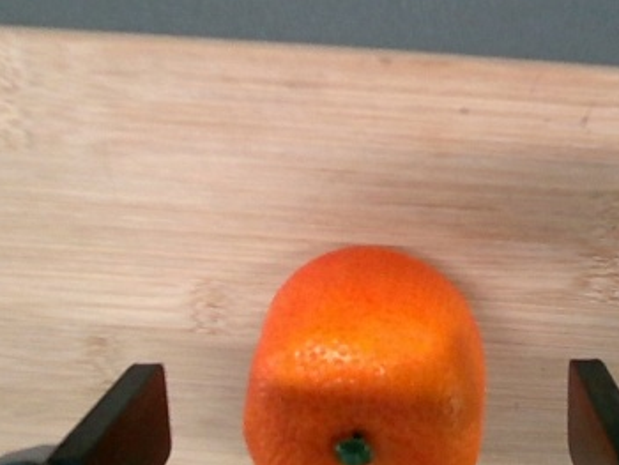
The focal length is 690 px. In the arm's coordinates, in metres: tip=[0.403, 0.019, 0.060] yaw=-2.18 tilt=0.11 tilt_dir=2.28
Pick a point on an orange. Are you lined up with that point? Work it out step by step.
Orange: pixel (366, 409)
Spot straight below the gripper: (370, 406)
Error right in the picture: about -0.001 m
Error up in the picture: about -0.001 m
Picture right, in the arm's axes = (cos(yaw), sin(yaw)) = (cos(-2.18), sin(-2.18)) = (-0.572, -0.820)
Picture up, in the arm's axes = (-sin(yaw), cos(yaw)) = (0.820, -0.572)
Move = error right * picture right + error up * picture up = -0.001 * (-0.572, -0.820) + (-0.001) * (0.820, -0.572) = (0.000, 0.001) m
New position = tip + move = (0.403, 0.019) + (0.000, 0.001) = (0.403, 0.020) m
Distance to move = sqrt(0.000^2 + 0.001^2) = 0.001 m
Lined up (within 0.02 m)? 0.001 < 0.02, so yes
